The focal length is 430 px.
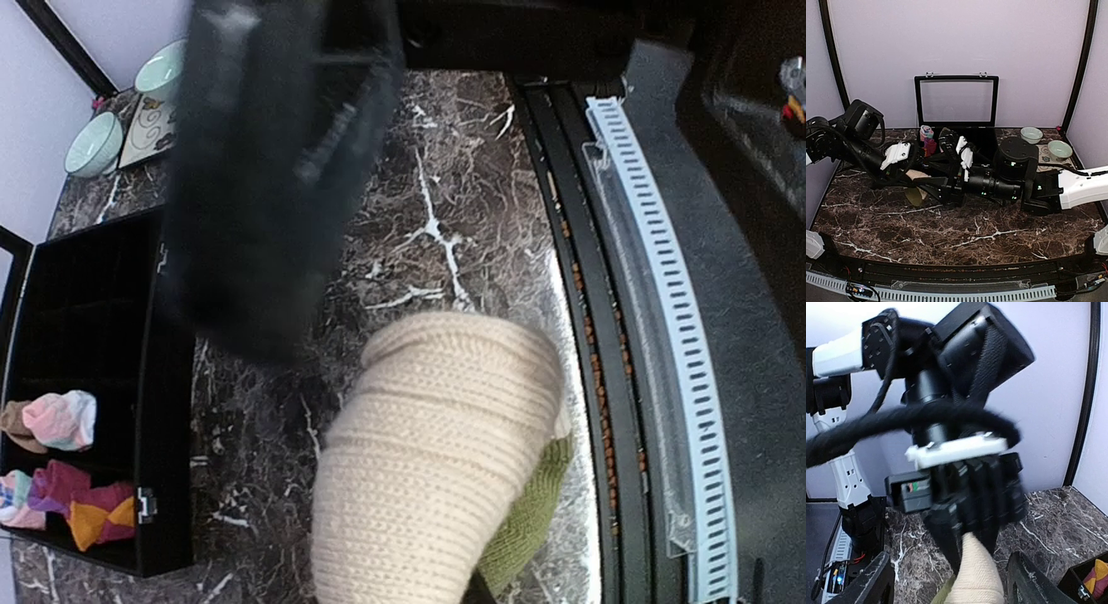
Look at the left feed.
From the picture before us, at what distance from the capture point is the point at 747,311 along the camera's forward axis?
12.41 inches

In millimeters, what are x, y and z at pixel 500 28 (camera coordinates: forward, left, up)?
(73, -22, 56)

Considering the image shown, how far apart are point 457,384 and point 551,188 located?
0.388m

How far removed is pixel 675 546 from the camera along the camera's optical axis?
0.261 metres

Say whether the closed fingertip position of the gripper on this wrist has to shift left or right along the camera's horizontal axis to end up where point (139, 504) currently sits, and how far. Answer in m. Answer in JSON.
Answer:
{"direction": "left", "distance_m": 0.208}

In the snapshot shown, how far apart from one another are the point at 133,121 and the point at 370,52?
27.02 inches

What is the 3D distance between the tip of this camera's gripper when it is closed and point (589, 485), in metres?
0.276

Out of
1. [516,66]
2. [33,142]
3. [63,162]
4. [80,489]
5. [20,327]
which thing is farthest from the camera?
[63,162]

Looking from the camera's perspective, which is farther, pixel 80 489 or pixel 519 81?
pixel 519 81

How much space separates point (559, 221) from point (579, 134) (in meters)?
0.118

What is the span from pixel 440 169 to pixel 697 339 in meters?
0.302

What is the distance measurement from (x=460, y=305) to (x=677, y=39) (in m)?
0.311

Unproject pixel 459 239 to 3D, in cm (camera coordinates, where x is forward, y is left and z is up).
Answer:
(39.9, -6.2, 6.0)

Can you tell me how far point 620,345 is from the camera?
337mm

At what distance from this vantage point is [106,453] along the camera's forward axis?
1.151 feet

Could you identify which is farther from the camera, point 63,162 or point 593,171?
point 63,162

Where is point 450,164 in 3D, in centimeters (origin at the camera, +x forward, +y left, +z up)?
(43.1, -6.0, 14.3)

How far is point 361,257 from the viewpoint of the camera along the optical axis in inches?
16.16

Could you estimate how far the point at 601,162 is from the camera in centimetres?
39.7

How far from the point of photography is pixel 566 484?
30.6cm

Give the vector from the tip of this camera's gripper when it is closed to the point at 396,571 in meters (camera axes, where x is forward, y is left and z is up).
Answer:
(-0.040, 0.002, 0.017)

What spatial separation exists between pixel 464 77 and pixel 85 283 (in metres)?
0.518

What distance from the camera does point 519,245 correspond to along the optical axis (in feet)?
1.262

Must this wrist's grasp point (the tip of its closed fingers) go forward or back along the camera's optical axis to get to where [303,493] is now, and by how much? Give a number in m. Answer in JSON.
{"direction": "forward", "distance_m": 0.248}

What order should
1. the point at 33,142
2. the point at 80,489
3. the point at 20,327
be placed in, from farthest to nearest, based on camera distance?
the point at 33,142 → the point at 20,327 → the point at 80,489

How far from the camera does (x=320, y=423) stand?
0.361m

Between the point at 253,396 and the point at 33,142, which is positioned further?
the point at 33,142
